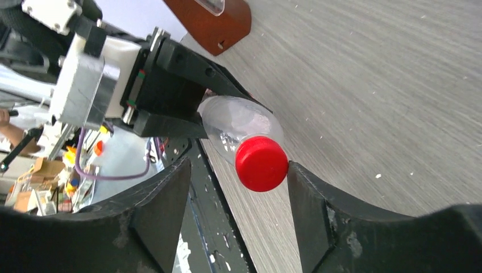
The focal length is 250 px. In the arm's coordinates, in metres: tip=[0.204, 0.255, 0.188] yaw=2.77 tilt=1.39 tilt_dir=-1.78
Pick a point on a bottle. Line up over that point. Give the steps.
Bottle: pixel (243, 129)
Where the gripper would land: (237, 165)
Error right in the image ≈ -0.009 m, ignoring height (the point only appears right of the landing spot because of the viewpoint)
Error up in the image ≈ 0.034 m
Image right, in the arm's axes = (cos(yaw), sin(yaw)) = (cos(2.77), sin(2.77)) = (-0.932, 0.363)
Image up, in the arm's axes = (-sin(yaw), cos(yaw)) = (-0.363, -0.932)
Move = error right × image right + error up × image up = -0.009 × (-0.932, 0.363) + 0.034 × (-0.363, -0.932) = (-0.004, -0.035) m
New position = tip + move = (0.204, 0.255) + (-0.004, -0.035) = (0.200, 0.220) m
Distance to move = √((-0.004)² + (-0.035)²) = 0.035 m
Lined up to begin with (within 0.02 m)? 0.035 ≥ 0.02, so no
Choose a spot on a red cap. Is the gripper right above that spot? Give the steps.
Red cap: pixel (261, 159)
Where the gripper would land: (237, 165)
Error right in the image ≈ 0.018 m
Error up in the image ≈ 0.000 m
Image right, in the arm's axes = (cos(yaw), sin(yaw)) = (cos(2.77), sin(2.77)) = (-0.932, 0.363)
Image up, in the arm's axes = (-sin(yaw), cos(yaw)) = (-0.363, -0.932)
Move = error right × image right + error up × image up = 0.018 × (-0.932, 0.363) + 0.000 × (-0.363, -0.932) = (-0.017, 0.007) m
New position = tip + move = (0.204, 0.255) + (-0.017, 0.007) = (0.187, 0.262) m
Distance to move = √((-0.017)² + 0.007²) = 0.018 m
Lined up (within 0.02 m)? 0.018 < 0.02, so yes
